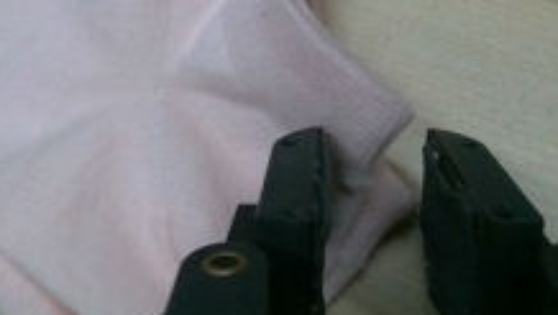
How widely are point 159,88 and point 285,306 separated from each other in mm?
55

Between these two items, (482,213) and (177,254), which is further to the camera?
(177,254)

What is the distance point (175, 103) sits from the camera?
108 mm

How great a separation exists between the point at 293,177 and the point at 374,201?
0.023 m

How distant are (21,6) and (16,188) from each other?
46 mm

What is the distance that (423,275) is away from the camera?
0.349ft

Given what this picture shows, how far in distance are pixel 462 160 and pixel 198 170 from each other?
0.152 ft

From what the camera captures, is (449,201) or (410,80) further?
(410,80)

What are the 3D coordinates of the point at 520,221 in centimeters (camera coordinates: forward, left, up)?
(6.5, -2.9, -0.8)

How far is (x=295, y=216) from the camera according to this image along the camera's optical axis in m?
0.071

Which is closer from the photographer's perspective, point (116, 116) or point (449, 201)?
point (449, 201)

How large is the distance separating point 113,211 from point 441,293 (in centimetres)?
5.9

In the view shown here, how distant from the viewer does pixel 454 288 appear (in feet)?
0.251

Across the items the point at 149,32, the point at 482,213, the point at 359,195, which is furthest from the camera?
the point at 149,32

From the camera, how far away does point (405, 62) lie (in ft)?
0.408

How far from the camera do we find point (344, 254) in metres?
0.097

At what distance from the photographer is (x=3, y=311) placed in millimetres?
104

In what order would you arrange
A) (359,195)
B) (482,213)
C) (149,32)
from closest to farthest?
(482,213)
(359,195)
(149,32)

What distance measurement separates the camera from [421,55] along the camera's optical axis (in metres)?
0.124

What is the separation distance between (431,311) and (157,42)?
7.6 centimetres

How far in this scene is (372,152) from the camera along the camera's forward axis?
0.093 meters

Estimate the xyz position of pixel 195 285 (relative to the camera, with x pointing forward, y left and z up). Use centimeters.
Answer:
(6.5, 0.9, -1.5)

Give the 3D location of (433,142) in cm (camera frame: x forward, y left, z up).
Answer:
(8.6, -2.4, 0.2)
